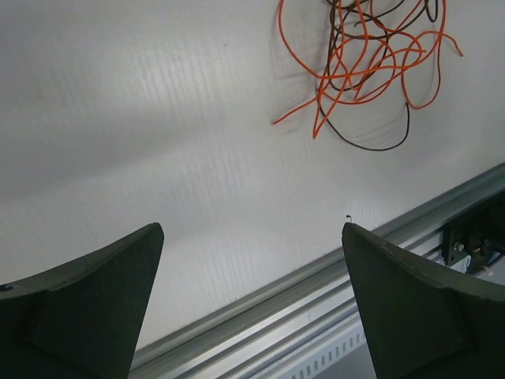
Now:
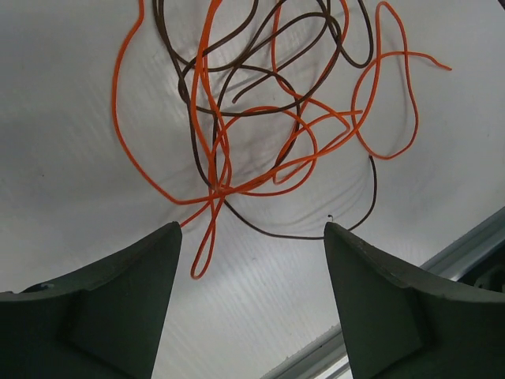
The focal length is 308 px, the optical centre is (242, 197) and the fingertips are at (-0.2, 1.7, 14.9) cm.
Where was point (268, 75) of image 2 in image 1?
[370, 19]
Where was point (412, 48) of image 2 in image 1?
[446, 32]
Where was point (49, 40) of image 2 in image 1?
out of view
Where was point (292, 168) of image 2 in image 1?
[371, 88]
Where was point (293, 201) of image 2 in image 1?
[359, 119]
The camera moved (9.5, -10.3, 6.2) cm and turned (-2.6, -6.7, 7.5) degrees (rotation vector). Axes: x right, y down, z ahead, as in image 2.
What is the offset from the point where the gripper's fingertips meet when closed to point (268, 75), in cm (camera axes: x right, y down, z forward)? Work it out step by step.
Match in image 1: (370, 19)
Lens distortion: small
With the camera's turn undone = (370, 19) rotated by (2.6, 6.7, -7.5) degrees = (391, -30)
Parallax in x = 391 − 268 = 123 px
Pixels from centre = 391 − 242 = 149 px
Depth = (focal length × move right − pixels from centre × move ahead) / parallax = (308 × 9.5 − 149 × 6.2) / 123 = (2926 − 923.8) / 123 = 2002.2 / 123 = 16.3 cm
Right of the camera = (x − centre x) × depth / focal length = (268 − 242) × 16.3 / 308 = 1.4 cm
Down from the camera = (y − centre y) × depth / focal length = (75 − 197) × 16.3 / 308 = -6.5 cm
Offset = (right, down, depth) − fingertips = (1.4, -6.5, 16.3) − (-0.2, 1.7, 14.9) = (1.6, -8.2, 1.4) cm
Between the fingers? no
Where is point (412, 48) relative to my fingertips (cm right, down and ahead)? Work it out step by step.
Match in image 1: (446, 32)
Lens distortion: too large to triangulate
Depth by eye ≈ 19.7 cm
Right of the camera ≈ 11.3 cm
Down from the camera ≈ -9.8 cm
Offset = (right, down, depth) − fingertips = (11.3, -9.8, 19.7) − (-0.2, 1.7, 14.9) = (11.5, -11.5, 4.8) cm
Between the fingers? no
